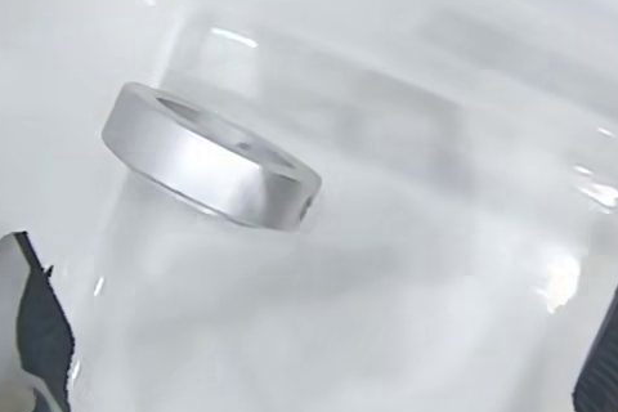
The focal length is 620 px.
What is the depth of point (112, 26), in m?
0.161
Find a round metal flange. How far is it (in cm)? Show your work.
Position in the image: (207, 160)
Endpoints: (111, 112), (307, 210)
Size in pixels = sqrt((307 - 111)^2 + (210 - 112)^2) = 219 px
True size ≈ 4.6 cm
Distance from the camera = focal length * true size / size in pixels = 620 * 4.6 / 219 = 13.0 cm
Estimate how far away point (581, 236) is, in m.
0.174
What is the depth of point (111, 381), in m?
0.177
